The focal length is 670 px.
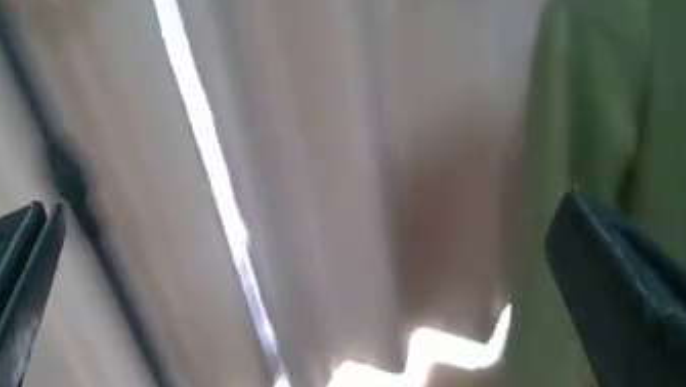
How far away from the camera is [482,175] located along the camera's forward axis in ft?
3.121

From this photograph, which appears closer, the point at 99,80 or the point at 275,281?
the point at 99,80

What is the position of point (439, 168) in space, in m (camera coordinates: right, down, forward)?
(0.123, -0.031, 0.919)

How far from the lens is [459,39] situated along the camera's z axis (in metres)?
0.810

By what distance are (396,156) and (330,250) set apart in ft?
0.538

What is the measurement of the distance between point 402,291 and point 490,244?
150 mm

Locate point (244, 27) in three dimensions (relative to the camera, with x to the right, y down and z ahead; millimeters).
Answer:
(-106, -173, 705)

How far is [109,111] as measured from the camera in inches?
26.93

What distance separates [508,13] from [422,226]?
1.011 ft

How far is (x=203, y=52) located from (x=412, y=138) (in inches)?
11.89

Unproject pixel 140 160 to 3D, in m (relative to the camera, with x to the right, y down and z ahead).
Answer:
(-0.228, -0.037, 0.729)

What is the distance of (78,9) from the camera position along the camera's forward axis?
0.613 meters

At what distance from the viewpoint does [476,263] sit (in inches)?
41.76

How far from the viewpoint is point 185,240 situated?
2.659 feet

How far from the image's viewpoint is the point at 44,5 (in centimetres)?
60.4

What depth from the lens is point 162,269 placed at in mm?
830

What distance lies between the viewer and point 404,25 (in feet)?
2.549

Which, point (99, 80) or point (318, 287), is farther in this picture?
point (318, 287)

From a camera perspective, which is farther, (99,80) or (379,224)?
(379,224)

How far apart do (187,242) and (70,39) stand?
0.287 m

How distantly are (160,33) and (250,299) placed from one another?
41.5cm
